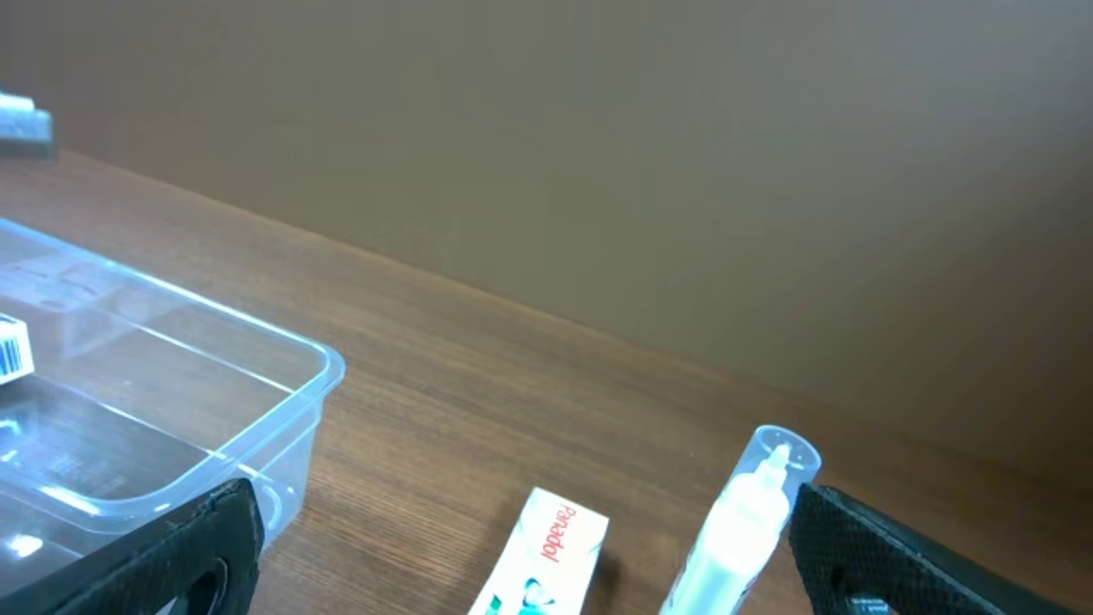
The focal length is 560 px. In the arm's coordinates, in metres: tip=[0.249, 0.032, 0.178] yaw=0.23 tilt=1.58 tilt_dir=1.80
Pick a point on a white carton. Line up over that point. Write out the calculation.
White carton: at (540, 574)
Where the gripper would land: below the picture
Offset right in the picture: about 0.044 m
Offset up in the picture: about 0.132 m
Picture right, in the arm's axes = (cos(yaw), sin(yaw)) = (cos(0.23), sin(0.23)) = (0.974, 0.228)
Picture up, in the arm's axes = (-sin(yaw), cos(yaw)) = (-0.228, 0.974)
Move = offset right * picture right + offset up * picture up = 0.044 * (0.974, 0.228) + 0.132 * (-0.228, 0.974) = (0.013, 0.139) m
New position = tip + move = (0.249, 0.032) + (0.013, 0.139) = (0.262, 0.171) m
Distance to move = sqrt(0.013^2 + 0.139^2) = 0.140 m
Lined up to begin with (within 0.02 m)? 0.140 >= 0.02, so no
